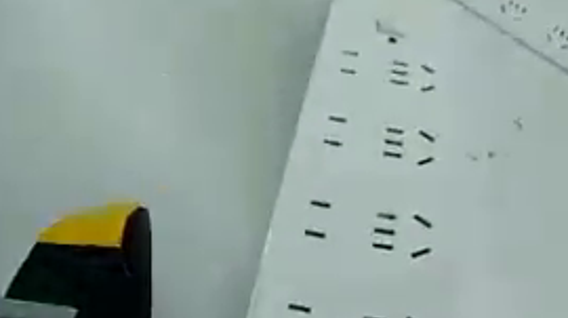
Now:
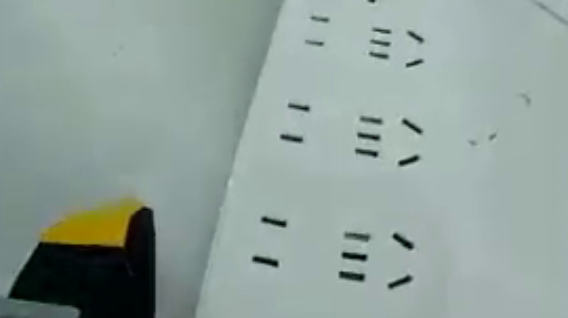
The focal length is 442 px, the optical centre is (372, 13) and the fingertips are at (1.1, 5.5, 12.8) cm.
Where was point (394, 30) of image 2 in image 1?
[411, 64]
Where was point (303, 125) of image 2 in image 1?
[341, 133]
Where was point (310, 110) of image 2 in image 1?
[346, 122]
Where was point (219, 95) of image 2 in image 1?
[244, 130]
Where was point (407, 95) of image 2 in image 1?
[422, 113]
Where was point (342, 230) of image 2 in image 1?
[374, 211]
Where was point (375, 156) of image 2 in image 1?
[399, 158]
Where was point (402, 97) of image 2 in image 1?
[419, 114]
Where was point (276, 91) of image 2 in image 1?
[319, 108]
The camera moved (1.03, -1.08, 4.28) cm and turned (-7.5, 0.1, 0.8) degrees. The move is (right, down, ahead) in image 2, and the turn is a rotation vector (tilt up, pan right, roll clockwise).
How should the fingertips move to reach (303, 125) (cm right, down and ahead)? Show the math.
In image 1: (341, 133)
Lens distortion: small
With the camera's turn undone = (341, 133) rotated by (7.5, -0.1, -0.8) degrees = (342, 73)
Shift in y = 73 - 125 = -52 px
Pixels from centre = 73 - 13 = 60 px
Depth = (focal length * move down - pixels from centre * move ahead) / shift = (442 * (-1.08) - 60 * 4.28) / (-52) = (-477.36 - 256.8) / (-52) = -734.16 / (-52) = 14.1 cm
Right of the camera ≈ -2.3 cm
Down from the camera ≈ 3.7 cm
From the fingertips = (right, down, depth) - fingertips = (-2.3, 3.7, 14.1) - (1.1, 5.5, 12.8) = (-3.4, -1.8, 1.3) cm
Would closing now pinch that exact spot? no
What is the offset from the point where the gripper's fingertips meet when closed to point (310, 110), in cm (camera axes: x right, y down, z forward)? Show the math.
In image 1: (346, 122)
Lens distortion: small
With the camera's turn undone = (346, 122) rotated by (7.5, -0.1, -0.8) degrees = (347, 63)
Shift in y = 63 - 110 = -47 px
Pixels from centre = 63 - 13 = 50 px
Depth = (focal length * move down - pixels from centre * move ahead) / shift = (442 * (-1.08) - 50 * 4.28) / (-47) = (-477.36 - 214) / (-47) = -691.36 / (-47) = 14.7 cm
Right of the camera = (x - centre x) * depth / focal length = (310 - 372) * 14.7 / 442 = -2.1 cm
Down from the camera = (y - centre y) * depth / focal length = (110 - 13) * 14.7 / 442 = 3.2 cm
From the fingertips = (right, down, depth) - fingertips = (-2.1, 3.2, 14.7) - (1.1, 5.5, 12.8) = (-3.2, -2.3, 1.9) cm
Would closing now pinch that exact spot? no
